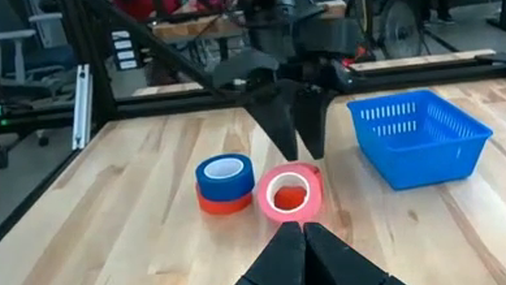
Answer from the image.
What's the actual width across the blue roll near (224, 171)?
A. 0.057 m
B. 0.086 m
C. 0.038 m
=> A. 0.057 m
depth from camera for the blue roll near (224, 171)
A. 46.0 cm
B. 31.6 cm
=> A. 46.0 cm
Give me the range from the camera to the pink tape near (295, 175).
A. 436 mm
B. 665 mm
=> A. 436 mm
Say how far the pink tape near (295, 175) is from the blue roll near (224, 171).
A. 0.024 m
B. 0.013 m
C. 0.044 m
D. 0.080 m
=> D. 0.080 m
